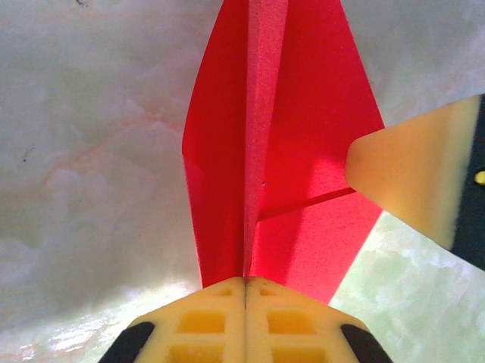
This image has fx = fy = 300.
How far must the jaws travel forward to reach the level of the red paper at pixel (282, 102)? 0.048m ahead.
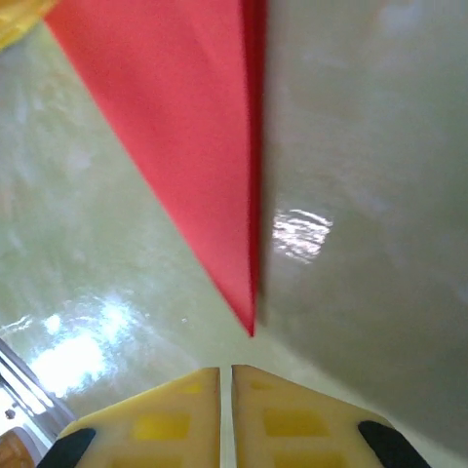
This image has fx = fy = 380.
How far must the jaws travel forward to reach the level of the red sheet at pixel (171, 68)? 0.033m ahead.
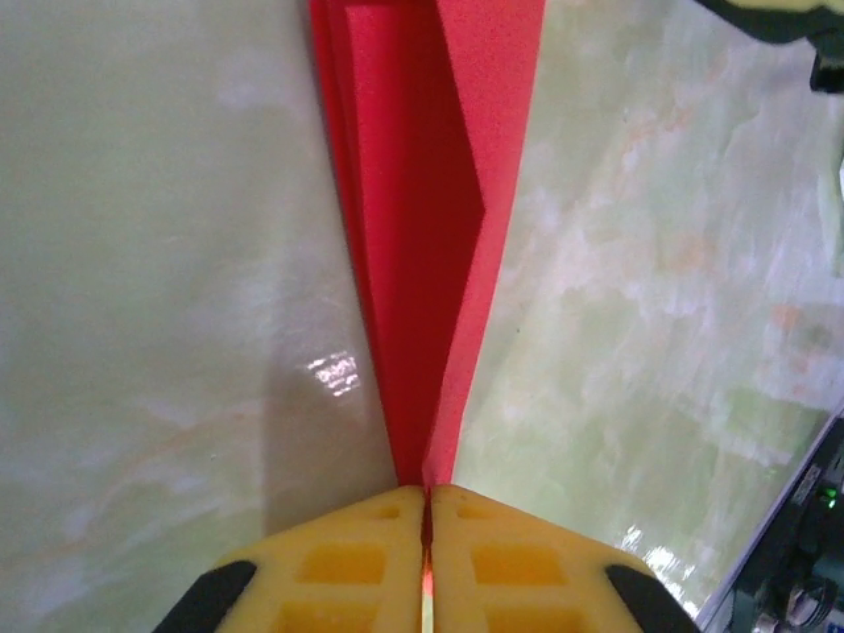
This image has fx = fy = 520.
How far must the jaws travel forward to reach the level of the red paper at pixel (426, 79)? 0.008m ahead.
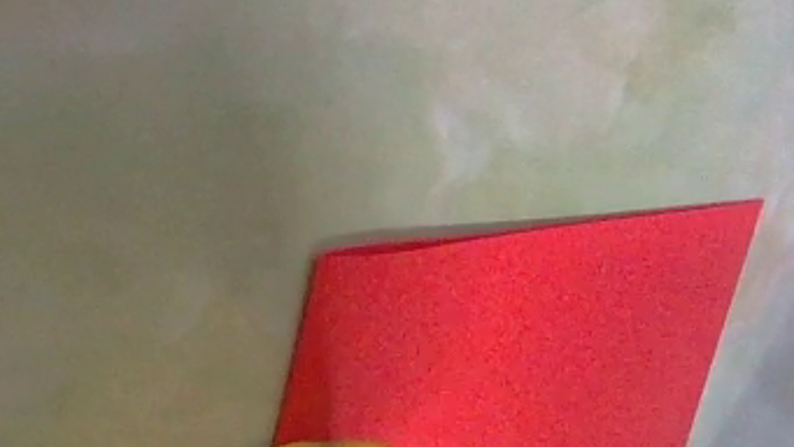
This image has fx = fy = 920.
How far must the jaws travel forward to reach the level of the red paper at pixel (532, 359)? 0.019m ahead.
